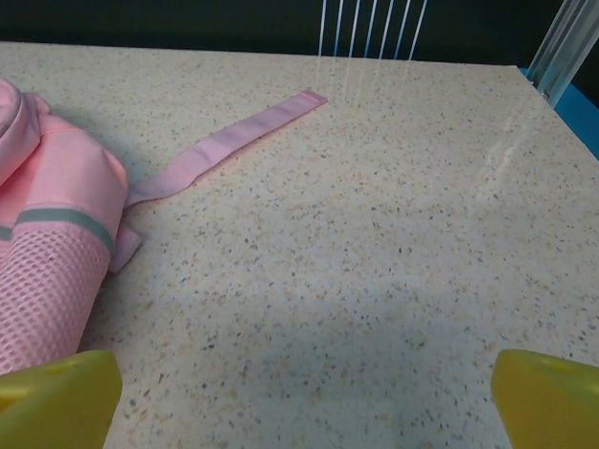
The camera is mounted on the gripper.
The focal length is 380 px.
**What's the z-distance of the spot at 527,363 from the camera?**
80 mm.

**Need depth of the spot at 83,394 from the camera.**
80 mm.

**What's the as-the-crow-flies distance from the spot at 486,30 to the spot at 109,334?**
489 mm.

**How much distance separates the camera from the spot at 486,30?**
436 mm.

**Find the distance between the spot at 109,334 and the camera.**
194 mm.

